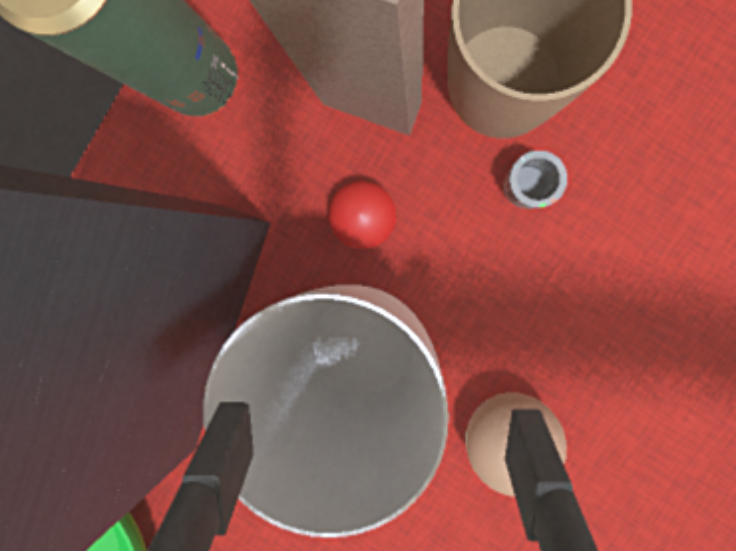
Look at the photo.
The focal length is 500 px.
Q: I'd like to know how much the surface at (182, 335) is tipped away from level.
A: 90 deg
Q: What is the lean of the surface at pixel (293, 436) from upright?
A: 4 deg
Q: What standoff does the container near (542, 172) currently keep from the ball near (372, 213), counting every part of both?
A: 6.6 cm
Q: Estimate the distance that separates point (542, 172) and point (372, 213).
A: 10.7 cm
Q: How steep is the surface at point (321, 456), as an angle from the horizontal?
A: 86 deg
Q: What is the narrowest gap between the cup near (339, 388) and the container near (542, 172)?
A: 8.6 cm
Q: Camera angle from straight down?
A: 7 deg
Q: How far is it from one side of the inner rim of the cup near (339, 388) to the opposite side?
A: 8.9 cm
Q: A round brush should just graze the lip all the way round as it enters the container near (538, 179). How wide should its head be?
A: 2.4 cm
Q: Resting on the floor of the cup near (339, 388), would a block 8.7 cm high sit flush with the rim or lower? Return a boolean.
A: true
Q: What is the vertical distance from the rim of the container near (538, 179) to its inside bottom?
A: 2.8 cm
